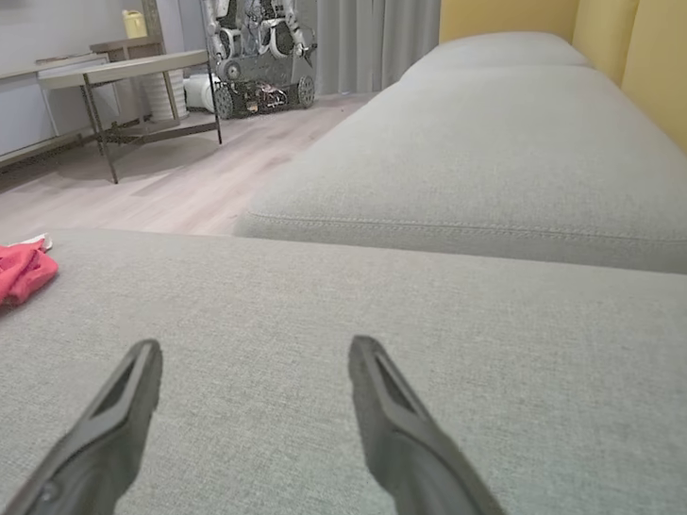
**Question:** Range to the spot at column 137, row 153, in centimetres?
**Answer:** ~253.7 centimetres

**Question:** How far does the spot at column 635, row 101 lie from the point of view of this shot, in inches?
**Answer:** ~45.9 inches

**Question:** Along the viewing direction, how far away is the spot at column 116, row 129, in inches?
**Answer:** ~106.9 inches

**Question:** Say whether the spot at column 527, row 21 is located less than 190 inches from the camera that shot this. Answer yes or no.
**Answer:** yes

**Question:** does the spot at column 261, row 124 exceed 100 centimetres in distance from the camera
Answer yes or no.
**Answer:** yes

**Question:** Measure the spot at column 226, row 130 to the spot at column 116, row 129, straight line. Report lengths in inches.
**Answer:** ~26.2 inches

